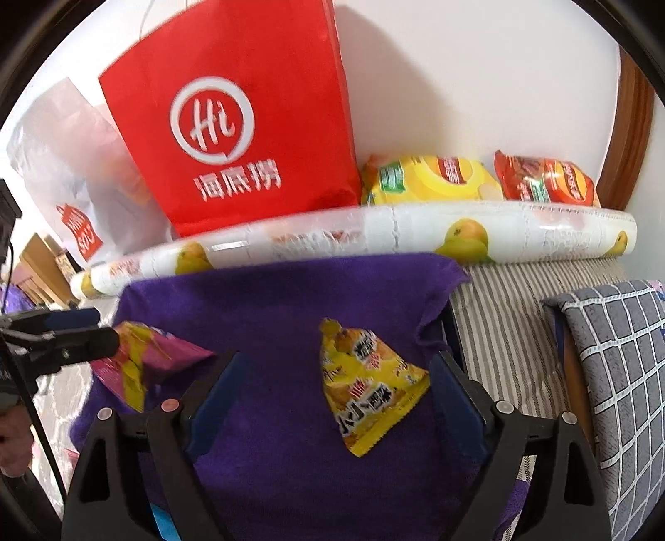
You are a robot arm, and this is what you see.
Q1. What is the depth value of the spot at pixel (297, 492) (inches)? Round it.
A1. It's about 5 in away.

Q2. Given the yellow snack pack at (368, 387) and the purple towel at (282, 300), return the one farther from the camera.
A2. It would be the purple towel.

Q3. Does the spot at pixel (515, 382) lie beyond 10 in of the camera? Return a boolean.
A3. False

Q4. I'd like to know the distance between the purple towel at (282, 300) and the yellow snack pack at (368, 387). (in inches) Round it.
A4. Roughly 4 in in a straight line.

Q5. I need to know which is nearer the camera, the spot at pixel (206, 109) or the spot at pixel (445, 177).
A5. The spot at pixel (206, 109), I think.

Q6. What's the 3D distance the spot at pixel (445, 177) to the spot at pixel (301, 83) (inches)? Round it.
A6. The distance is about 7 in.

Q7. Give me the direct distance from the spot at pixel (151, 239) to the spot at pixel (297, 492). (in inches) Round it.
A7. It comes to 13 in.

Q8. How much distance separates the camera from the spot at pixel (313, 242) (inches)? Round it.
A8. Estimated at 8 in.

